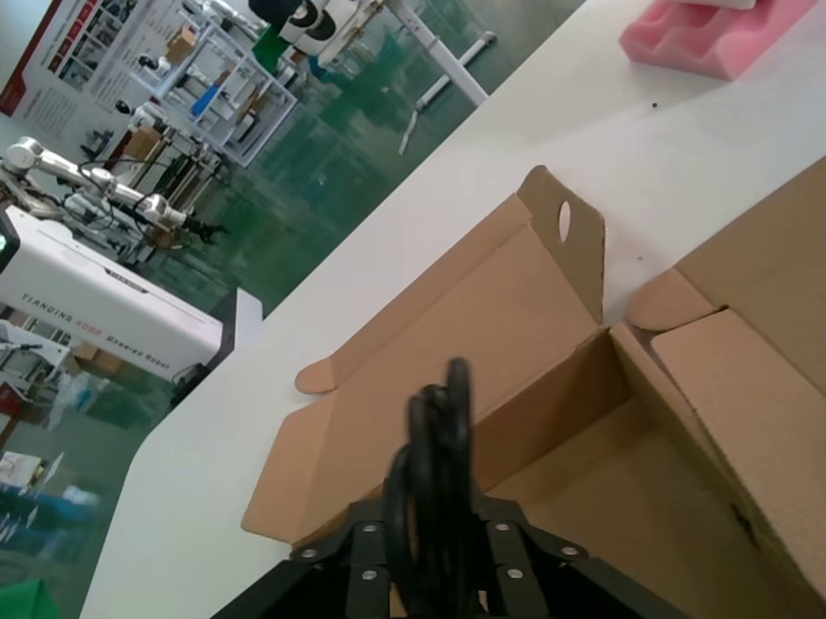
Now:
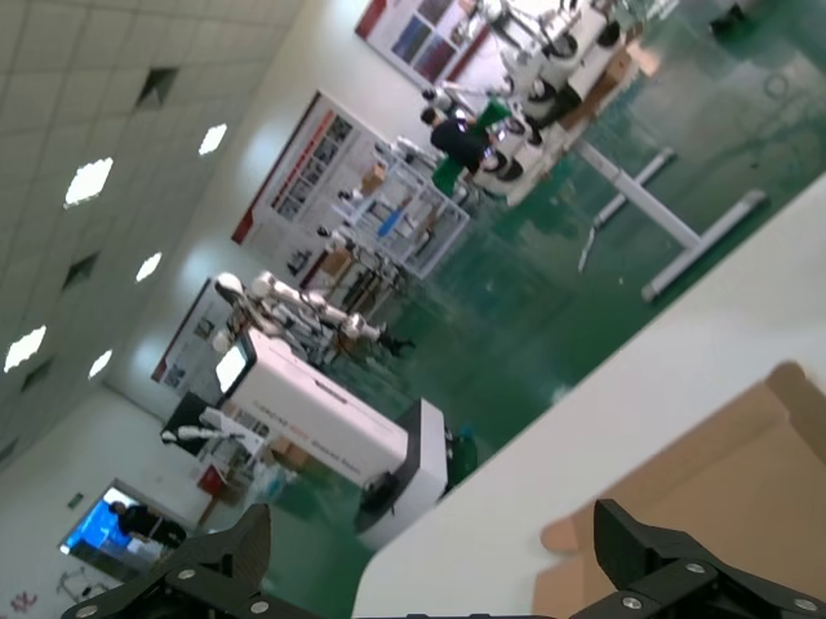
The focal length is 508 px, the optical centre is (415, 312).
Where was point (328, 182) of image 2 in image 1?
[126, 45]
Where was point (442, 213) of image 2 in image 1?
[265, 93]
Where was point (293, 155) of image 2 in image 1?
[74, 3]
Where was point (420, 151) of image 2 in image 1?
[239, 17]
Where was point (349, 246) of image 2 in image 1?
[158, 127]
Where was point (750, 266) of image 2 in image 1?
[522, 86]
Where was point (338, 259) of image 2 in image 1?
[145, 141]
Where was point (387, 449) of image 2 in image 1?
[198, 340]
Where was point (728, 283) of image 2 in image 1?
[500, 105]
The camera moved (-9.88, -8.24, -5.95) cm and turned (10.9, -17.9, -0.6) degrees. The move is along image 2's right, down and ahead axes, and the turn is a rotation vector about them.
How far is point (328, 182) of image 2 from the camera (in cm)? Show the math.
Same point in image 1: (126, 45)
Lens distortion: small
Corrected for the turn = (126, 45) rotated by (-10.9, 17.9, 0.6) degrees = (324, 178)
Parallax in x = 324 - 328 = -4 px, too small to triangulate
Depth ≈ 723.2 cm
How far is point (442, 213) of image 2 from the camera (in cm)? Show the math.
Same point in image 1: (265, 93)
Lens distortion: small
Corrected for the turn = (265, 93) rotated by (-10.9, 17.9, 0.6) degrees = (434, 206)
Parallax in x = 434 - 442 = -8 px, too small to triangulate
Depth ≈ 638.9 cm
